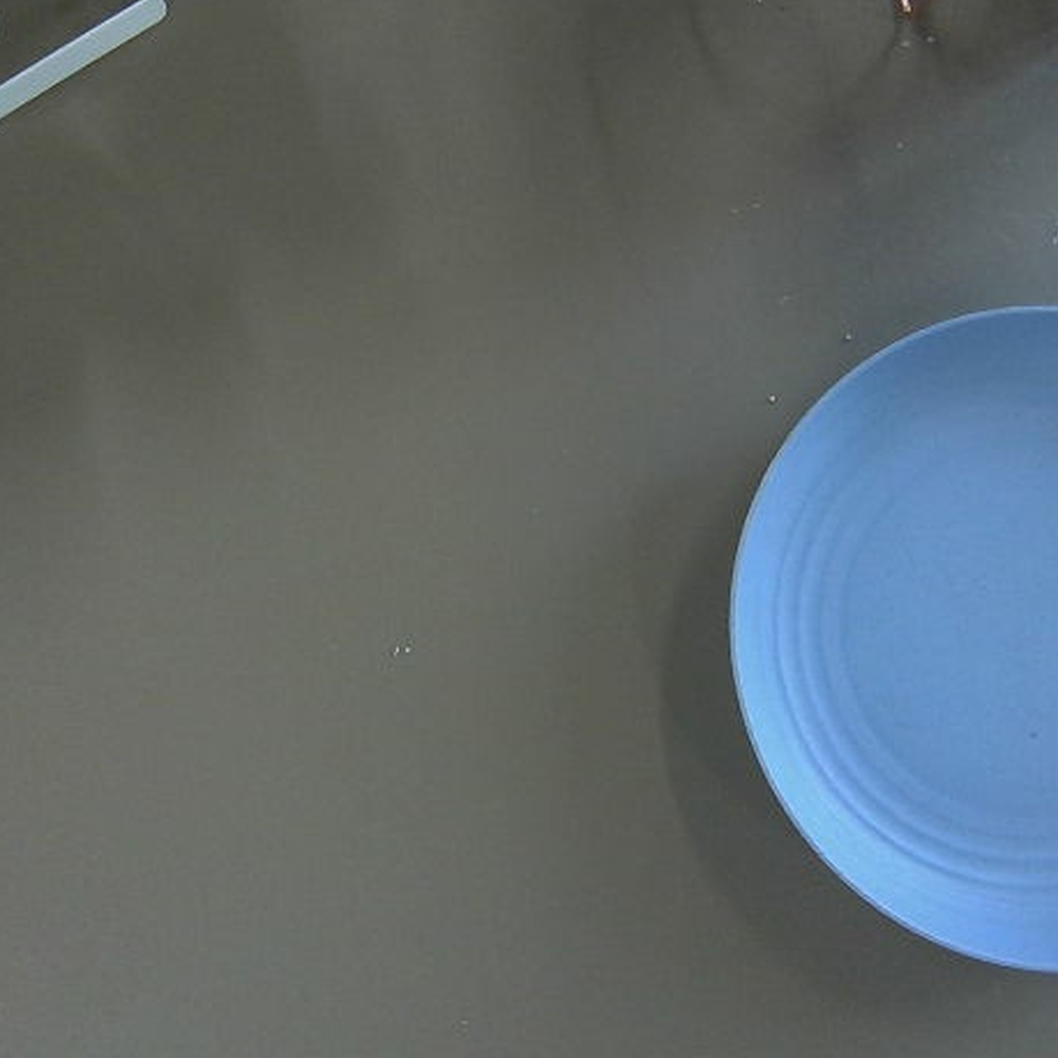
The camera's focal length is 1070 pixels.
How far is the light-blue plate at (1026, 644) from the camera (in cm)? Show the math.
True size ≈ 22.5 cm
Opposite edges: (1004, 310), (1004, 964)
Size in the image = 964 - 310 = 654 px
Distance from the camera = focal length × true size / size in the image = 1070 × 22.5 / 654 = 36.8 cm
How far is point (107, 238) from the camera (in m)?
0.400
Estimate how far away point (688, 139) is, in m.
0.409
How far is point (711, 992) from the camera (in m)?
0.380
